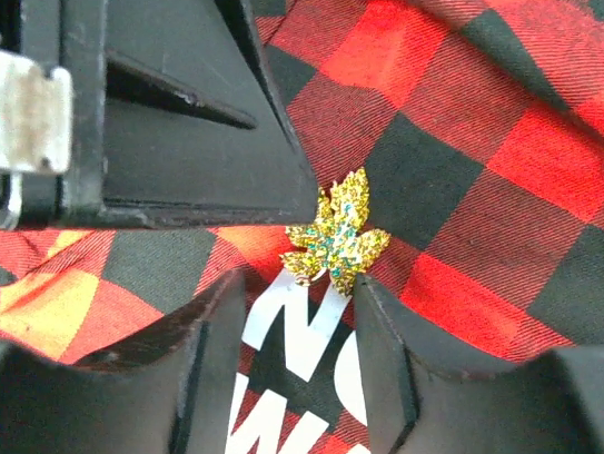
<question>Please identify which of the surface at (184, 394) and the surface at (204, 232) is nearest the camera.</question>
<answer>The surface at (184, 394).</answer>
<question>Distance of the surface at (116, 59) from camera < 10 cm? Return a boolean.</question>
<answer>True</answer>
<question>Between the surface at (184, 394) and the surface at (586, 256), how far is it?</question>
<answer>About 12.9 cm.</answer>
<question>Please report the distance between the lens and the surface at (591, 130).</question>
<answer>About 12.8 cm.</answer>
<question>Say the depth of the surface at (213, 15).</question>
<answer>About 8.8 cm.</answer>
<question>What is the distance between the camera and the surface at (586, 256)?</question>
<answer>About 13.8 cm.</answer>
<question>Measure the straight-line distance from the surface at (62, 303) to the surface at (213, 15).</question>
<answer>About 13.6 cm.</answer>
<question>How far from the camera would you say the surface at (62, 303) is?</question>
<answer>About 17.2 cm.</answer>
